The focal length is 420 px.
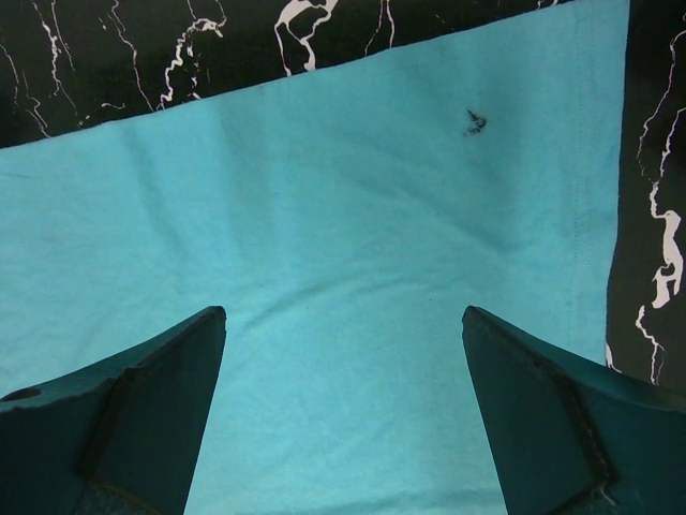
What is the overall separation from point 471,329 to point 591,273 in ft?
0.38

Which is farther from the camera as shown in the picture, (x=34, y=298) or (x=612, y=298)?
(x=34, y=298)

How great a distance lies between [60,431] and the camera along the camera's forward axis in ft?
0.21

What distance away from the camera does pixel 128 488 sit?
0.278 ft

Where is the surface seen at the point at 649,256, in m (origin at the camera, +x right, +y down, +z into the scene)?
(0.155, -0.003, 0.213)

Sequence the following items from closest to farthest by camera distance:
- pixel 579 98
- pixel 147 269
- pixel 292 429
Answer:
pixel 579 98, pixel 147 269, pixel 292 429

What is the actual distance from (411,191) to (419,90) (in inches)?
1.91

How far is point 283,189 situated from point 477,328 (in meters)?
0.13

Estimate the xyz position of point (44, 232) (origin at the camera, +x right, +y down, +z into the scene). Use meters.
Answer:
(-0.179, -0.018, 0.246)

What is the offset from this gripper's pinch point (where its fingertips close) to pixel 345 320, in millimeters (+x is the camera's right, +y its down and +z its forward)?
(1, 14, 93)

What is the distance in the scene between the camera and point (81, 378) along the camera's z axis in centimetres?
8.5

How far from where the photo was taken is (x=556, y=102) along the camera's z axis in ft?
0.64

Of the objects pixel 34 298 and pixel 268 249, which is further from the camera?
pixel 34 298

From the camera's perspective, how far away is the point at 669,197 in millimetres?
204

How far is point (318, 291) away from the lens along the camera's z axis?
23.9cm

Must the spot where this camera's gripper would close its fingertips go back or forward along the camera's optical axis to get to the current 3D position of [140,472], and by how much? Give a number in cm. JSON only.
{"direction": "back", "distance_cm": 6.0}

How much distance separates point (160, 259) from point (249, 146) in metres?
0.09

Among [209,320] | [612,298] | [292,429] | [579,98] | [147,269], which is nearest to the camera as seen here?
[209,320]

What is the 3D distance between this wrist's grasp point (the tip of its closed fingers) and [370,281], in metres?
0.09

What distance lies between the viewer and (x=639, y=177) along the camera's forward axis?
7.97 inches

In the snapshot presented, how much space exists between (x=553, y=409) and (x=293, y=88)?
0.18 metres

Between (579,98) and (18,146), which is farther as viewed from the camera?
(18,146)

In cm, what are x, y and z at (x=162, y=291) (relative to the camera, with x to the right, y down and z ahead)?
(-11.0, 1.7, 25.0)

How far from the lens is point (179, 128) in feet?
0.72

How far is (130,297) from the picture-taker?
0.25 metres

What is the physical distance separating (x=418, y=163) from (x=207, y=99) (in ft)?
0.37

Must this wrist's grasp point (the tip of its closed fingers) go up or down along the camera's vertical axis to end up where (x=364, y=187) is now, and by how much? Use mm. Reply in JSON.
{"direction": "up", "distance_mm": 58}
